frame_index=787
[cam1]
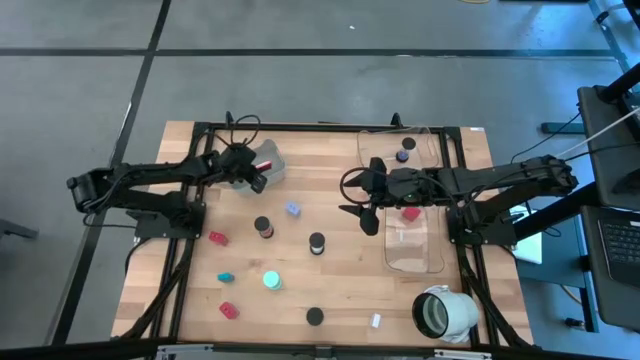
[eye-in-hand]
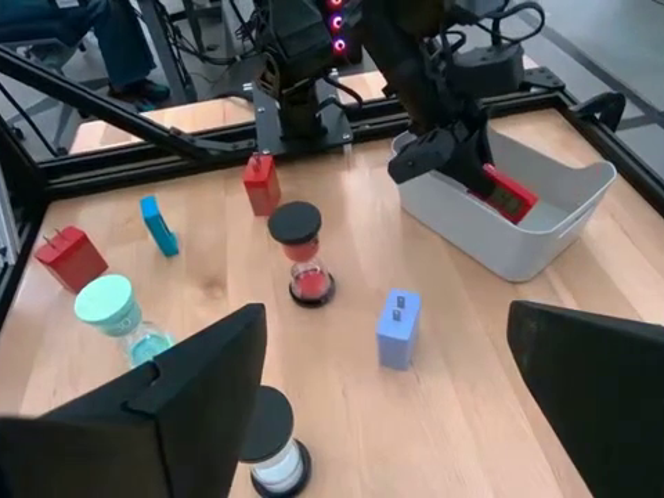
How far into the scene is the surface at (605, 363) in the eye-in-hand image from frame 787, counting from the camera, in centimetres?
7.2 centimeters

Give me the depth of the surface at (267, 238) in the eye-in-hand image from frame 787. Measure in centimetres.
52.0 centimeters

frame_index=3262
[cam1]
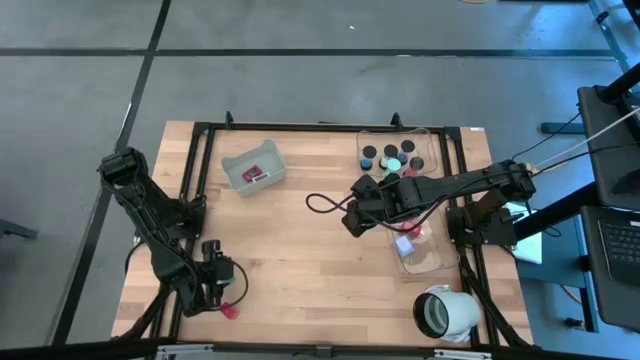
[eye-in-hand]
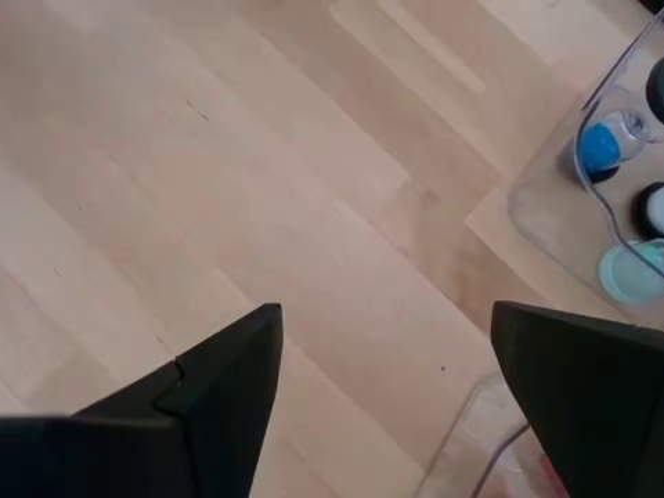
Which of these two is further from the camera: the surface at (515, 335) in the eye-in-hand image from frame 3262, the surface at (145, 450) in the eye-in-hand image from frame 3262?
The surface at (515, 335) in the eye-in-hand image from frame 3262

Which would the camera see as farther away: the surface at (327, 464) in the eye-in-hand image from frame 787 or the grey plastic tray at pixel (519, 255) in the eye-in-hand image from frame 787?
The grey plastic tray at pixel (519, 255) in the eye-in-hand image from frame 787

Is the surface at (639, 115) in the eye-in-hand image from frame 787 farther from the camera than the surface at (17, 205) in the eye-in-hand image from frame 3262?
Yes

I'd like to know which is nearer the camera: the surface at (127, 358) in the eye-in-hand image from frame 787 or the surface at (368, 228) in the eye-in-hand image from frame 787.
The surface at (127, 358) in the eye-in-hand image from frame 787

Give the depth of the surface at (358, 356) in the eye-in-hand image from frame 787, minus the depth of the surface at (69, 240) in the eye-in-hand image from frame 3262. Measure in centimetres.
10.6 centimeters

